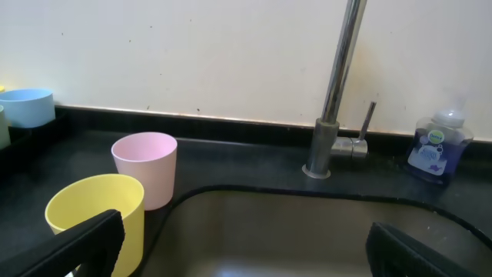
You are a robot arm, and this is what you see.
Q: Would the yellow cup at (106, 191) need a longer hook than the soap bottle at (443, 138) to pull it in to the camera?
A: No
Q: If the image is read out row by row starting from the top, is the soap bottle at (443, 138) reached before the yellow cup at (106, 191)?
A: Yes
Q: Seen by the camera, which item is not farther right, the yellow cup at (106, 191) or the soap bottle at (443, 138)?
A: The yellow cup
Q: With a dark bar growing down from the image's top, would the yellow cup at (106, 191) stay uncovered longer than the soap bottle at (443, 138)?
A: Yes
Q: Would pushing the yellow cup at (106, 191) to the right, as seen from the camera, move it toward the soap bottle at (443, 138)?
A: Yes
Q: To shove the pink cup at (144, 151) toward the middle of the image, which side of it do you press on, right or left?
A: Left
